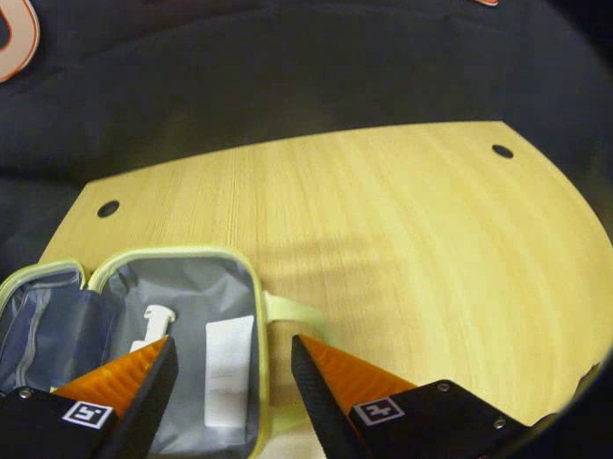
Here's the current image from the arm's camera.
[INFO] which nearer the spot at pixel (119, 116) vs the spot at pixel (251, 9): the spot at pixel (251, 9)
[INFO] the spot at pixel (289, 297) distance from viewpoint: 33 centimetres
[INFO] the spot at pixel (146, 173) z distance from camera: 53 centimetres
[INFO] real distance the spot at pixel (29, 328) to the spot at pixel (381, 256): 49 centimetres
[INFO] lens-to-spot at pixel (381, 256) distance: 37 centimetres
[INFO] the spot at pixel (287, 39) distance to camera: 34 centimetres
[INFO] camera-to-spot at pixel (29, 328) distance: 22 centimetres
